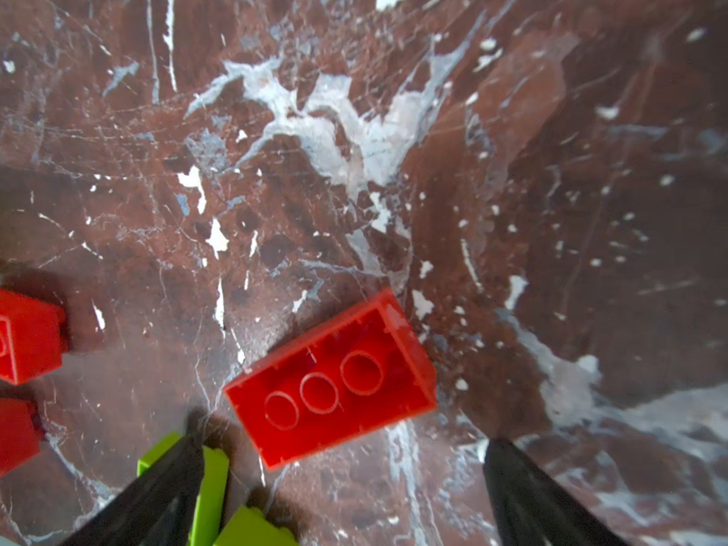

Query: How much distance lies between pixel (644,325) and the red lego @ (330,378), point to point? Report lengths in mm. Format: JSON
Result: {"estimate_mm": 91}
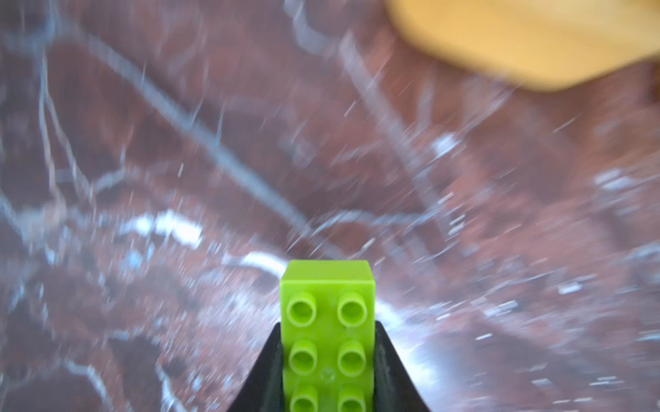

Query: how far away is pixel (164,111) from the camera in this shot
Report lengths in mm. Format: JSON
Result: {"estimate_mm": 152}
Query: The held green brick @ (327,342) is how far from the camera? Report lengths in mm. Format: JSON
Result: {"estimate_mm": 73}
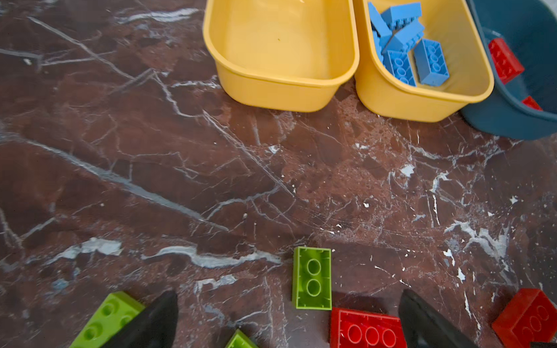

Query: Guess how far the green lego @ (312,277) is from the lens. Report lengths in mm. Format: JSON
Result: {"estimate_mm": 204}
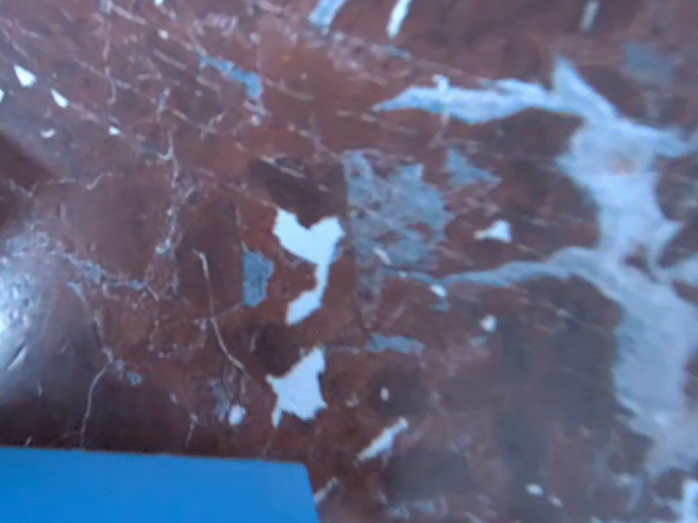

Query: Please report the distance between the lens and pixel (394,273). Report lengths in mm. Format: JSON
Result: {"estimate_mm": 103}
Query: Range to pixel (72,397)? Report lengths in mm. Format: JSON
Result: {"estimate_mm": 97}
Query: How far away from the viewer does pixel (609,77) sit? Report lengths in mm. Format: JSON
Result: {"estimate_mm": 101}
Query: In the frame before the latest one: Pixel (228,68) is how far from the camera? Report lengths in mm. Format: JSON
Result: {"estimate_mm": 213}
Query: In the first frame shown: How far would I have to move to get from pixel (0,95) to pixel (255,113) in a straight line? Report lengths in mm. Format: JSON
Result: {"estimate_mm": 137}
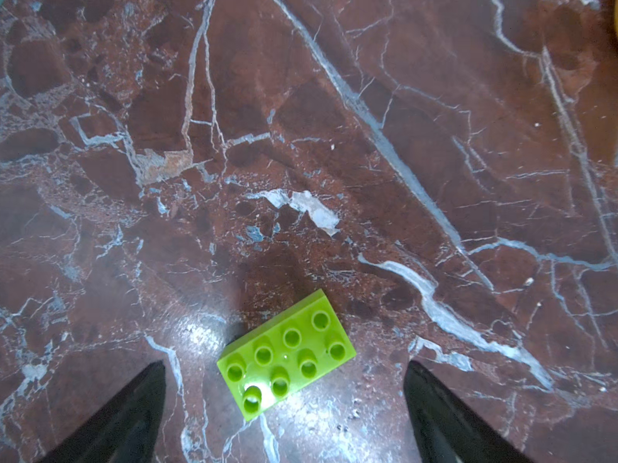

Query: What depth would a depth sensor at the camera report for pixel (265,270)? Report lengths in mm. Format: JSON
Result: {"estimate_mm": 148}
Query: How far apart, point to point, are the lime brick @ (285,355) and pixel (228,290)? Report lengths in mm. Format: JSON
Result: {"estimate_mm": 46}
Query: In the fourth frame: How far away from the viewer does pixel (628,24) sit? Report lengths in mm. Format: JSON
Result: {"estimate_mm": 99}
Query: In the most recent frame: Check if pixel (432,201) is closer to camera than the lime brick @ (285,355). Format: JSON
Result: {"estimate": false}
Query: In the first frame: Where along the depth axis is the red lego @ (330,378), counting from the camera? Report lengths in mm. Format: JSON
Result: {"estimate_mm": 95}
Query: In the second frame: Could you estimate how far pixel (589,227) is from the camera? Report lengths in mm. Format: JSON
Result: {"estimate_mm": 153}
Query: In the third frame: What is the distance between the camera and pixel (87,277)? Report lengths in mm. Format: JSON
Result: {"estimate_mm": 195}
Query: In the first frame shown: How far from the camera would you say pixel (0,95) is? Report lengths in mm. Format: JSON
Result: {"estimate_mm": 131}
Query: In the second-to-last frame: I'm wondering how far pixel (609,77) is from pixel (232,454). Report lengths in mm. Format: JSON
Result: {"estimate_mm": 79}
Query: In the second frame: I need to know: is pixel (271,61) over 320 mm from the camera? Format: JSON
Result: {"estimate": false}
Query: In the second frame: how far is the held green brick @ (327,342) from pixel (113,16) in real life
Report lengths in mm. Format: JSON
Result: {"estimate_mm": 221}
